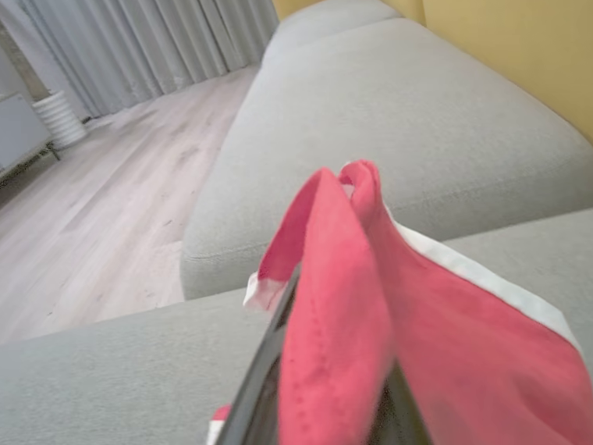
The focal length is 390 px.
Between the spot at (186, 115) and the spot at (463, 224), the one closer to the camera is the spot at (463, 224).
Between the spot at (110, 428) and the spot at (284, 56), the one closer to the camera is the spot at (110, 428).
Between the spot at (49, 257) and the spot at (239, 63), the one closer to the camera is the spot at (49, 257).
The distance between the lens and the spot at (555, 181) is 1.4 feet.
